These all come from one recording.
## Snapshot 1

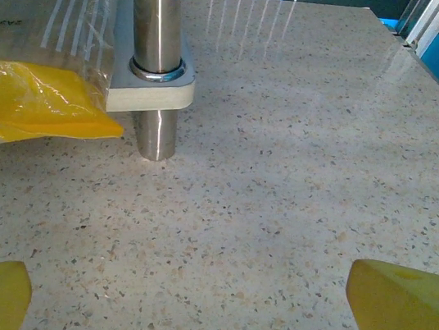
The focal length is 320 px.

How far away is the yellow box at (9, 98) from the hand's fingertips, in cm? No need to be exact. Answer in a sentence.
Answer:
It measures 9 centimeters.
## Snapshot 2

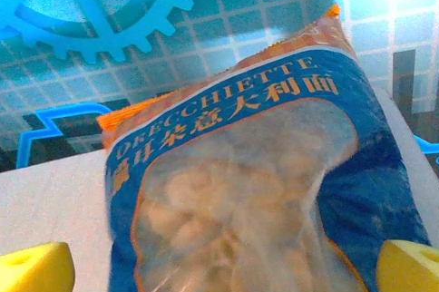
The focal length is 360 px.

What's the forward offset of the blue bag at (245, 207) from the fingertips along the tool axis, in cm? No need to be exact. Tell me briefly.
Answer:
About 5 centimeters along the axis.
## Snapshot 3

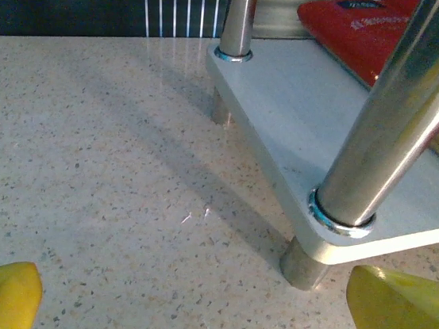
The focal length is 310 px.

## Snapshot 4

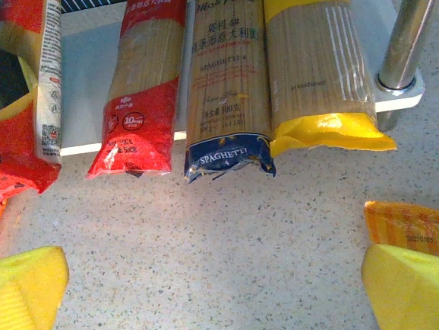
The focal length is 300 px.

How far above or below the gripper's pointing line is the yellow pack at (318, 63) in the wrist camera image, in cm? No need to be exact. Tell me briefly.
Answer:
3 centimeters up in the tool frame.
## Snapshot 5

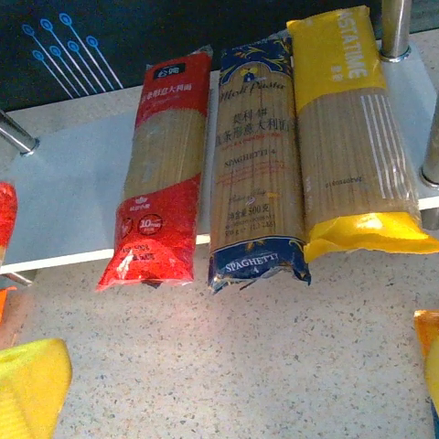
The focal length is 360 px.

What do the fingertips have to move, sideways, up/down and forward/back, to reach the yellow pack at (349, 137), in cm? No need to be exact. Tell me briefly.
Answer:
Approximately 8 centimeters right, 1 centimeter up and 21 centimeters forward.
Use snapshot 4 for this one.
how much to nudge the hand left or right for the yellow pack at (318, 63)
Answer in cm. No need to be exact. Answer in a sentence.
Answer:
It comes to 9 centimeters right.
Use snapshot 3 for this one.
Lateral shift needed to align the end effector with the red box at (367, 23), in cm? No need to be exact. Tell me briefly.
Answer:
13 centimeters right or so.
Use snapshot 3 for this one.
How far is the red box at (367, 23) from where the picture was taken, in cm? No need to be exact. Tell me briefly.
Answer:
Maybe 24 centimeters.
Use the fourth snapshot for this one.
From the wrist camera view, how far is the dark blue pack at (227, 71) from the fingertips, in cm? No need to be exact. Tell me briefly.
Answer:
About 21 centimeters from the dark blue pack at (227, 71).
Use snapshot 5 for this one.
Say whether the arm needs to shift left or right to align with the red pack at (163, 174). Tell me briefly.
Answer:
Left.
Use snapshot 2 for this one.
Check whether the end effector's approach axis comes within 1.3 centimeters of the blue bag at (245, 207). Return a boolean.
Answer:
False
